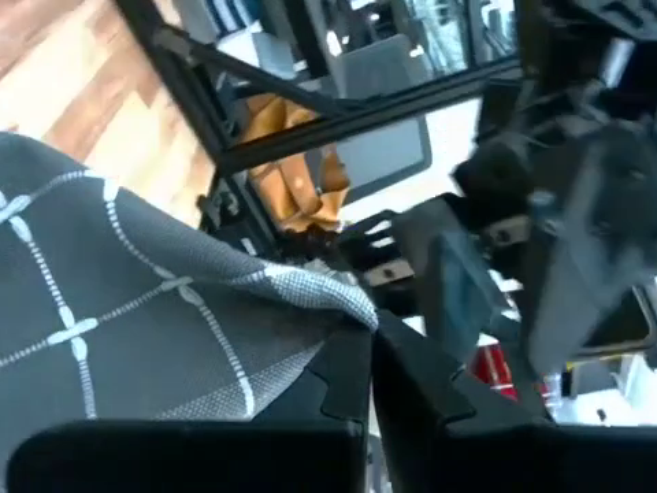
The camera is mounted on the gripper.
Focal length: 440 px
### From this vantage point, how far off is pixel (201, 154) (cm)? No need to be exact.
approximately 68 cm

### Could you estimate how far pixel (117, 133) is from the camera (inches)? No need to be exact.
approximately 20 in

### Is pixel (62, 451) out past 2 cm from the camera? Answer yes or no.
yes

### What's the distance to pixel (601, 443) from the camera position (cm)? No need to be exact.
approximately 3 cm

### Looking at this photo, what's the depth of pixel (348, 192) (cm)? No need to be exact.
approximately 131 cm

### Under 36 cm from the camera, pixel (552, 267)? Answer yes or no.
yes

